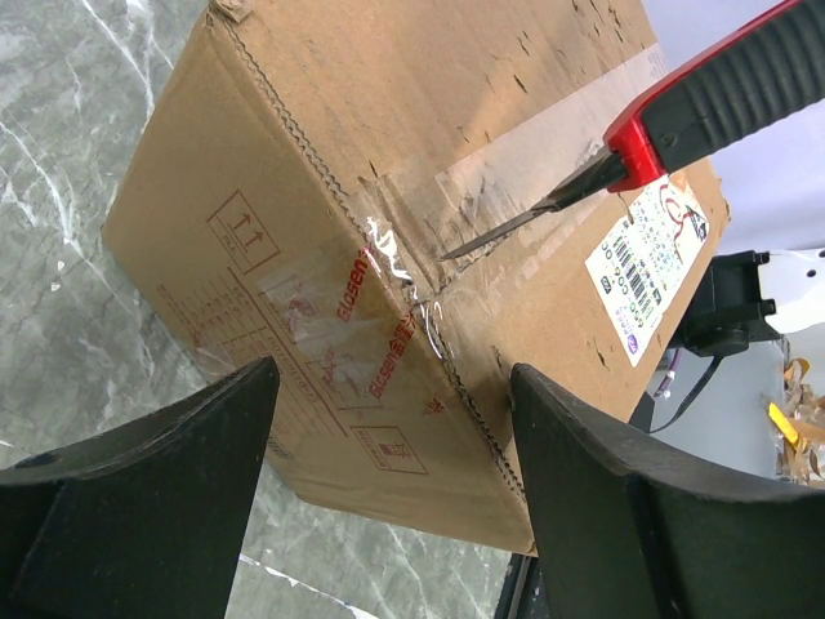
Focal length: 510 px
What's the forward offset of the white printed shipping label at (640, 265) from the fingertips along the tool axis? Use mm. 76 mm
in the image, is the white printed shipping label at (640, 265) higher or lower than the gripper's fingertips Higher
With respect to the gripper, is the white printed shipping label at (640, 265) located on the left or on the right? Right
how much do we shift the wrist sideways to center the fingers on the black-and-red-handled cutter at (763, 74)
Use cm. Right: 6.4 cm
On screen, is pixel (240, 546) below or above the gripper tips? Below
